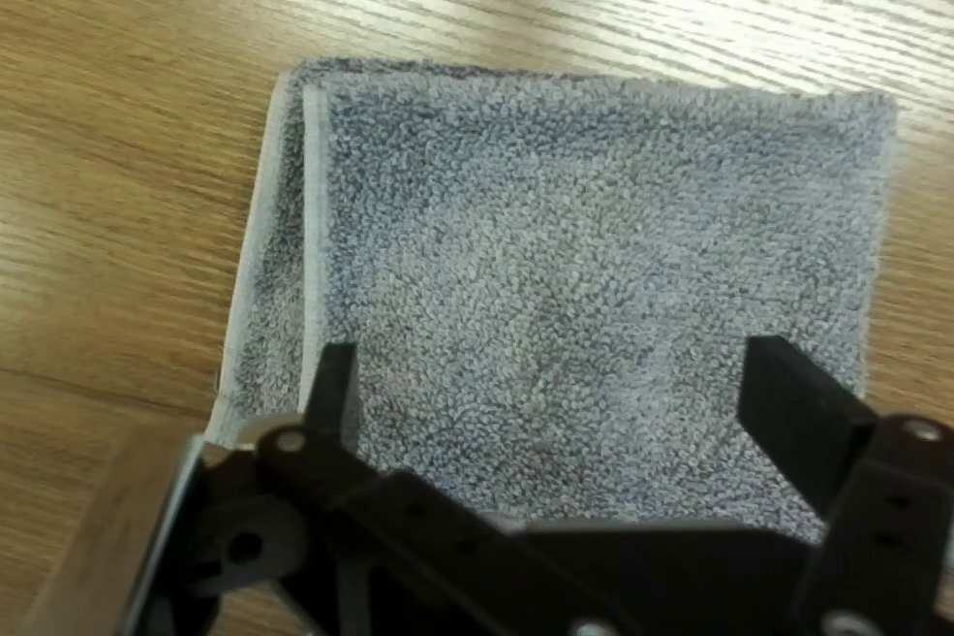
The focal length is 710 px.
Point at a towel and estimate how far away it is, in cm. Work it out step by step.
Location: (573, 227)
Endpoints: (297, 282), (865, 317)
Size in the image = sqrt((865 - 297)**2 + (317 - 282)**2) = 569 px
Physical size ~ 18.0 cm
Distance from the camera = focal length * physical size / size in the image = 710 * 18.0 / 569 = 22.5 cm
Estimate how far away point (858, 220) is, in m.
0.222
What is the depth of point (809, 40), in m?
0.219
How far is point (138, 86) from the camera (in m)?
0.233
